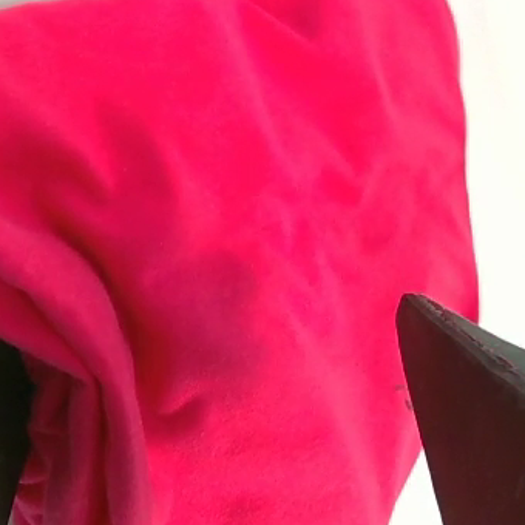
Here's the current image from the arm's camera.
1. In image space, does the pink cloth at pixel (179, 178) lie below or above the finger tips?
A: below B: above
B
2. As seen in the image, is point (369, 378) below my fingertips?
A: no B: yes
B
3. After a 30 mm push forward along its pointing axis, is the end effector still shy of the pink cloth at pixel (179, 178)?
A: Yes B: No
B
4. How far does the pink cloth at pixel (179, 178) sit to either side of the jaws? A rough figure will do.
9 mm to the left
